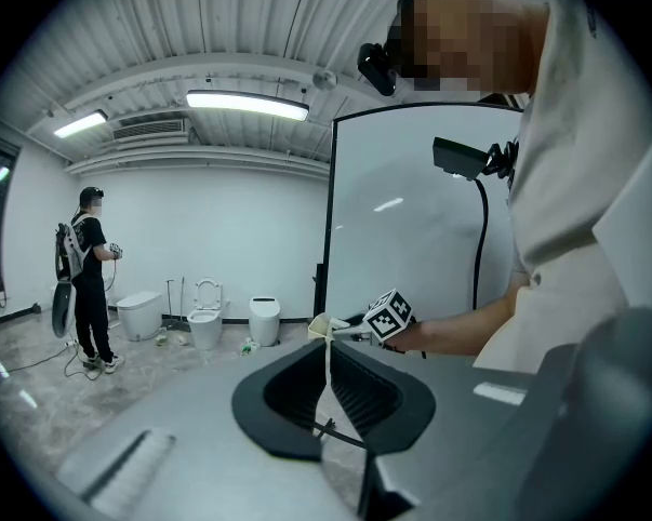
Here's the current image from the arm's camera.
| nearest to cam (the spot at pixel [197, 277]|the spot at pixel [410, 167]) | the spot at pixel [410, 167] |
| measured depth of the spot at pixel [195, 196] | 6.8 ft |
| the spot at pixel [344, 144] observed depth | 1.7 ft |
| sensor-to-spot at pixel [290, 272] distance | 8.8 ft |
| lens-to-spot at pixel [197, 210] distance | 6.9 ft |
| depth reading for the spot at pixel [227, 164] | 7.0 ft |
